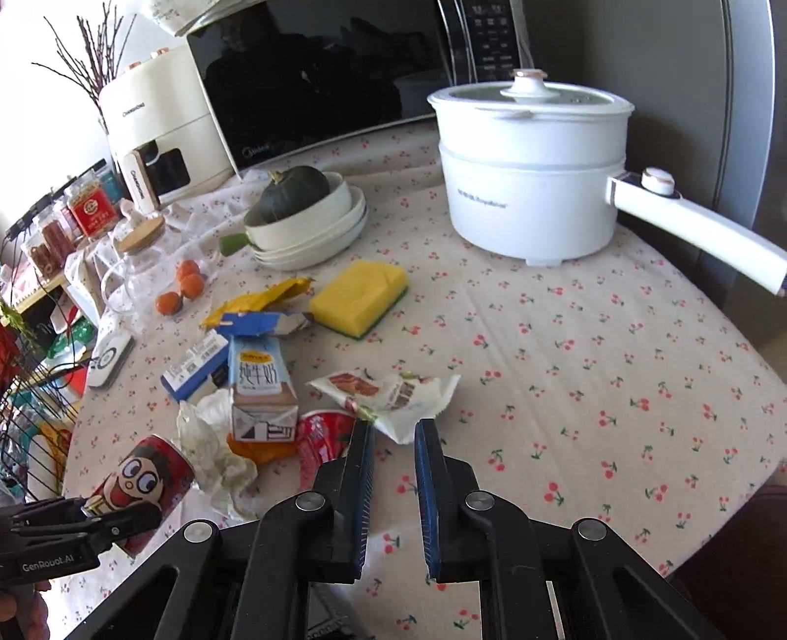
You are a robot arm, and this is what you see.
- With respect to the camera, is the microwave located at (320, 74) moved farther or closer when it's brought to the torn white snack wrapper located at (394, 394)?
- Closer.
- would the microwave located at (320, 74) travel farther from the camera or closer to it on its way to the white electric pot located at (531, 168)?
- Closer.
- To reach the microwave located at (320, 74), does the white electric pot located at (531, 168) need to go left or right, judging by the image?
- Left.
- Horizontal position check: is the white electric pot located at (531, 168) right or left of the torn white snack wrapper located at (394, 394) in the image?
- Right.
- Taking the yellow sponge located at (362, 296) as the reference point, is the white electric pot located at (531, 168) to the right or to the left in the picture?
- Right.
